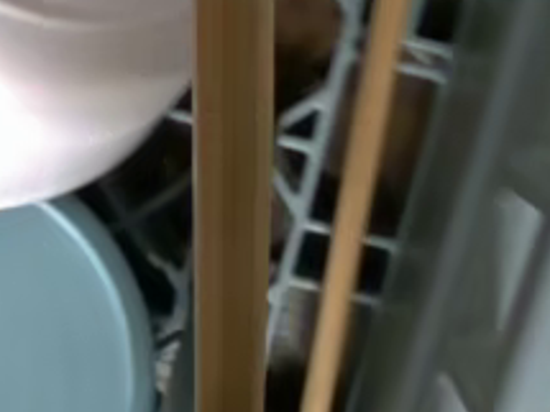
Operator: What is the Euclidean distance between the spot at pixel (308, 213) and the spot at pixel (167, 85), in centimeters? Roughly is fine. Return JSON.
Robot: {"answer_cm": 8}
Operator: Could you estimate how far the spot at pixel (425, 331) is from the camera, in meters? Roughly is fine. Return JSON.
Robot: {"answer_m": 0.19}
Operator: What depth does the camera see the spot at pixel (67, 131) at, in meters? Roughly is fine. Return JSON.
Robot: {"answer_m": 0.14}
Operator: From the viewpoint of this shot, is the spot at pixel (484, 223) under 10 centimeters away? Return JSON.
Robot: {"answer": false}
